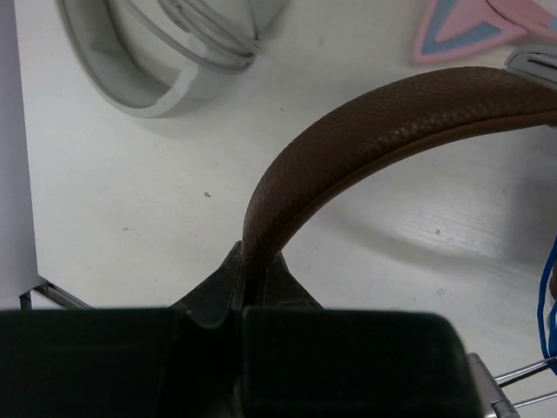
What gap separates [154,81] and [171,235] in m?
0.143

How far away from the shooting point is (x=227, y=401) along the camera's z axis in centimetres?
7.5

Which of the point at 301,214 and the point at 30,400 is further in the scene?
the point at 301,214

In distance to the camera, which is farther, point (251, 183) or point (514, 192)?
point (251, 183)

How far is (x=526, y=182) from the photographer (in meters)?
0.201

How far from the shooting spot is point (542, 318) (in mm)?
218

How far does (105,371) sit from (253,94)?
0.818 ft

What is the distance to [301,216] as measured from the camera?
92mm

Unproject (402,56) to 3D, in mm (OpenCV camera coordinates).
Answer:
(81, -96, 209)

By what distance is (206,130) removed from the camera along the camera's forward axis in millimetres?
285

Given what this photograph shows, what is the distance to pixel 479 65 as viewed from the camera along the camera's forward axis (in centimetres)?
19.4

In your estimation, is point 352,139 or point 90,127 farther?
point 90,127

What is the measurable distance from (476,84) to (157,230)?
31.2cm

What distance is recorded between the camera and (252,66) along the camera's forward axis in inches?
9.91

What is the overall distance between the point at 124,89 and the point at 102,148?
10.9 cm

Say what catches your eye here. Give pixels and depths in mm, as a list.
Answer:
- brown headband [365,130]: 84 mm

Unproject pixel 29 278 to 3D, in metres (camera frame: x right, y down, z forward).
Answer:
(-0.351, 0.095, 0.488)

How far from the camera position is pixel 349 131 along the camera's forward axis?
0.087 meters
